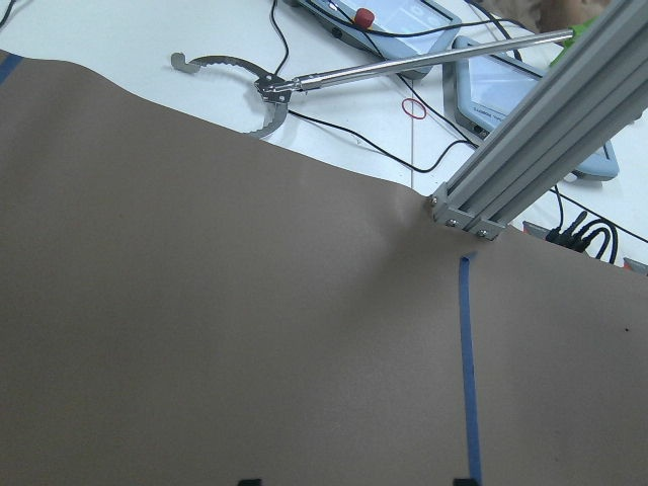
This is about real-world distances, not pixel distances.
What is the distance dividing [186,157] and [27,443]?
222mm

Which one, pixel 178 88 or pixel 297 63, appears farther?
pixel 297 63

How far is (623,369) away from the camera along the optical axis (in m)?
0.43

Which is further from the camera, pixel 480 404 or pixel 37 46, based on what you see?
pixel 37 46

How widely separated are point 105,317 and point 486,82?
2.259 feet

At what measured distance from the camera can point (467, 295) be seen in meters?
0.41

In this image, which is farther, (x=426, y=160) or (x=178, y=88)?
(x=426, y=160)

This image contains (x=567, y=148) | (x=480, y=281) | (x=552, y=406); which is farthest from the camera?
(x=480, y=281)

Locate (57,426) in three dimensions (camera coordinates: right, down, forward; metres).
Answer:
(-0.143, 0.097, 0.252)

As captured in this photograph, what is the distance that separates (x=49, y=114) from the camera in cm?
35.0

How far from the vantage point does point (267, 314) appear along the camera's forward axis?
32.9 centimetres

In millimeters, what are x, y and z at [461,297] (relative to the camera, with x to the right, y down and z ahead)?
(117, 44, 402)

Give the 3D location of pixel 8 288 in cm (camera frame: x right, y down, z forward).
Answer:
(-18.7, 2.5, 27.8)

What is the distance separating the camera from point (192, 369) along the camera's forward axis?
0.958 ft

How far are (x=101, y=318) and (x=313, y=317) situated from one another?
5.47 inches

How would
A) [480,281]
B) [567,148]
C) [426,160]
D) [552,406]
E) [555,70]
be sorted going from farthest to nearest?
1. [426,160]
2. [480,281]
3. [552,406]
4. [567,148]
5. [555,70]

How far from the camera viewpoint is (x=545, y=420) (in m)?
0.37

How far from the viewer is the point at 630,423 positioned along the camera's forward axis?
0.40m

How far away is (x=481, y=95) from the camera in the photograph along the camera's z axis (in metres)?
0.74

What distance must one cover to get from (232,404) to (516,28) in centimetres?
97.8

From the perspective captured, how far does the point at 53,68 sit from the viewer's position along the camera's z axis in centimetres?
37.2

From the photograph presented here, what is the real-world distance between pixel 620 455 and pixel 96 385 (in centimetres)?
39.2

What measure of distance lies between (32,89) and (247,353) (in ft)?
0.85
